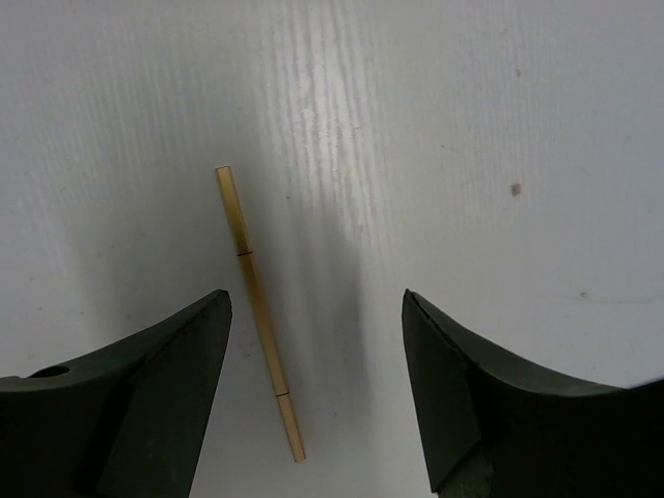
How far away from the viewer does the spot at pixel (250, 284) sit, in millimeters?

195

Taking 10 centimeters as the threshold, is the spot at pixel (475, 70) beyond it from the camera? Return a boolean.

true

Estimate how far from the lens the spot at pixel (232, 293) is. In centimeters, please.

19.5

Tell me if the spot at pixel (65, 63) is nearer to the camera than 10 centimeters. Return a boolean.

false

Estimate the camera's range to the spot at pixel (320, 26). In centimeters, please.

17.7

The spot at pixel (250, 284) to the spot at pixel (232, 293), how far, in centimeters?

1.0

